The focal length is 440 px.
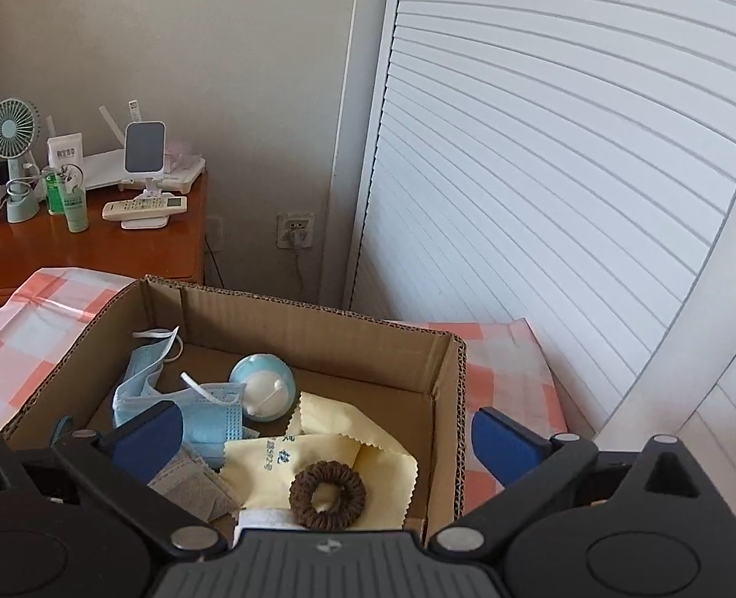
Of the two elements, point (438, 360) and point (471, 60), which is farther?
point (471, 60)

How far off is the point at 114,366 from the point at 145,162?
1.399 feet

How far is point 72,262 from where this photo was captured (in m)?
0.530

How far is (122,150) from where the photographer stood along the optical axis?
2.415 ft

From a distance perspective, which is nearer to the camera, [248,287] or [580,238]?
[580,238]

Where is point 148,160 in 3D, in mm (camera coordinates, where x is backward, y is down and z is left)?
(-606, -214, 329)

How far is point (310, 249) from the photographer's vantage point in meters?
1.064

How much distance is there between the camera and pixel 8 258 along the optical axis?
51.2cm

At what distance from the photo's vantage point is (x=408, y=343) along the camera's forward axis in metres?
0.328

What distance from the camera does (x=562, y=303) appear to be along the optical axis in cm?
41.3

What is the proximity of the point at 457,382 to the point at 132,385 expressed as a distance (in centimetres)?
20.2

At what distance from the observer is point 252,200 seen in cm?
95.6

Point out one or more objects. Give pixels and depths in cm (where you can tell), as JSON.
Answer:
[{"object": "box", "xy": [447, 385]}, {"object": "yellow cloth", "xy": [278, 458], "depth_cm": 25.4}, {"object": "brown scrunchie", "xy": [327, 503], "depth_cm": 23.9}]

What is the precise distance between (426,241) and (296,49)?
0.468 metres

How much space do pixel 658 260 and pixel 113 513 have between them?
14.32 inches

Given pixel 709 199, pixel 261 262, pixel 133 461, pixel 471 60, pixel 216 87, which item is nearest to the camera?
pixel 133 461

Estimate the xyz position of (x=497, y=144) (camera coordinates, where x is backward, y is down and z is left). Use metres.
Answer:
(-0.497, -0.182, -0.155)

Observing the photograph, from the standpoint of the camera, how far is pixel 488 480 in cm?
30.2
